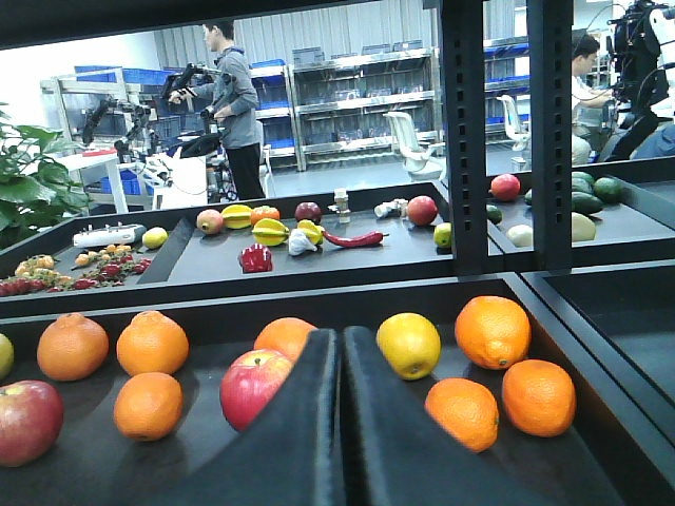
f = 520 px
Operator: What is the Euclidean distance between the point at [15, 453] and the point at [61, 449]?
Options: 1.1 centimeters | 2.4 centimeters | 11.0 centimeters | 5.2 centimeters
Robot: 5.2 centimeters
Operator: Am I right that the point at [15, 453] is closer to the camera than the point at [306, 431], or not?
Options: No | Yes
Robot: No
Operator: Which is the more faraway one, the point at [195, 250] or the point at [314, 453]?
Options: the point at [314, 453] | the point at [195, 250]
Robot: the point at [195, 250]
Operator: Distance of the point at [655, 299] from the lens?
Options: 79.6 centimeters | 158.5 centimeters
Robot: 79.6 centimeters
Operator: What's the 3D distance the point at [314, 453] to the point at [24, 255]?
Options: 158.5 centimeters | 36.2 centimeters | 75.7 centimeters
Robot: 158.5 centimeters
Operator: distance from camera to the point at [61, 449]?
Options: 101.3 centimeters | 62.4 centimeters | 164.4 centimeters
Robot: 62.4 centimeters
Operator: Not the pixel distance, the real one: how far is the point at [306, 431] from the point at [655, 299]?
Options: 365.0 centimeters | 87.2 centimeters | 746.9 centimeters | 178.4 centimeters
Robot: 87.2 centimeters
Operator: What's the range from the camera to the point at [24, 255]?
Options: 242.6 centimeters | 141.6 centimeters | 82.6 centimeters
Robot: 141.6 centimeters
